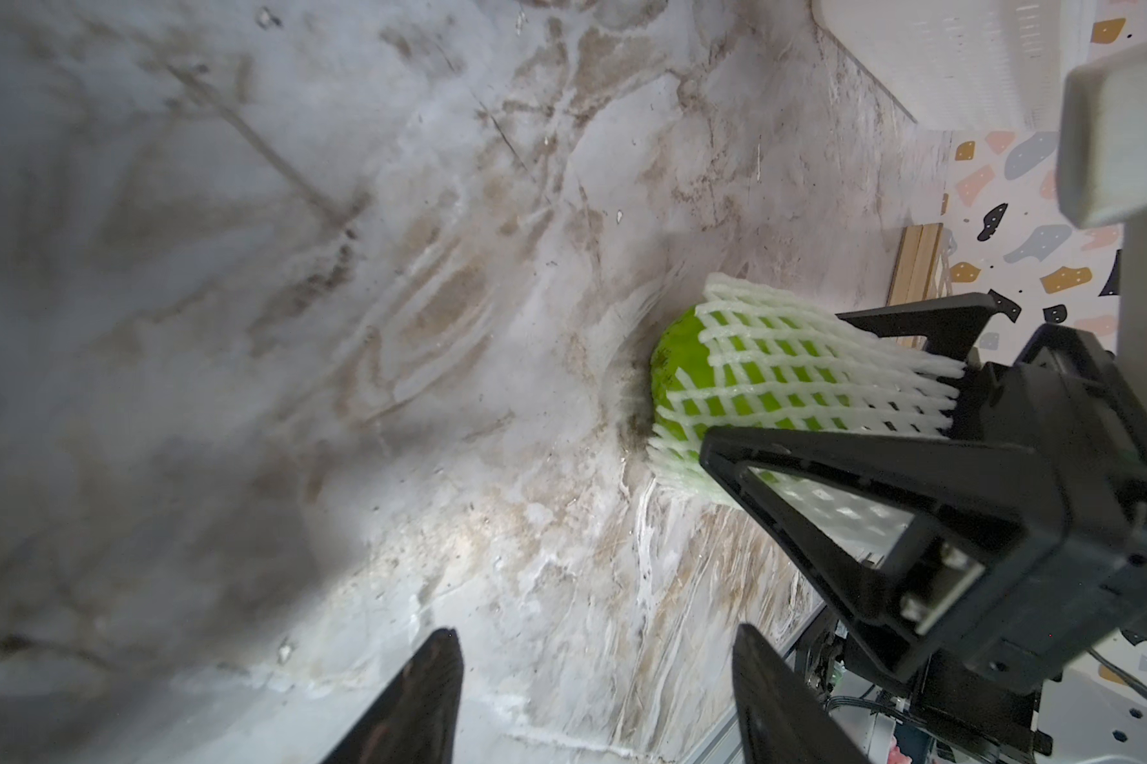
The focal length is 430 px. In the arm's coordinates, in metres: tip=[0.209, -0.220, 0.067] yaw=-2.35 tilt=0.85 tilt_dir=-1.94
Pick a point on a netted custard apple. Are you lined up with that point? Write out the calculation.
Netted custard apple: pixel (759, 375)
Going straight down, the gripper lands at: (472, 559)
Gap right in the picture ≈ 0.082 m
Gap up in the picture ≈ 0.050 m
Picture right, in the arm's axes = (cos(yaw), sin(yaw)) = (cos(-2.35), sin(-2.35)) = (-0.703, -0.711)
Picture up, in the arm's axes = (-sin(yaw), cos(yaw)) = (0.711, -0.703)
Move = gap right × picture right + gap up × picture up = 0.082 × (-0.703, -0.711) + 0.050 × (0.711, -0.703) = (-0.022, -0.093) m
Goal = tip + move = (0.209, -0.220) + (-0.022, -0.093) = (0.187, -0.313) m
Length of the move = √((-0.022)² + (-0.093)²) = 0.096 m
Lined up (within 0.02 m)? 0.096 ≥ 0.02, so no
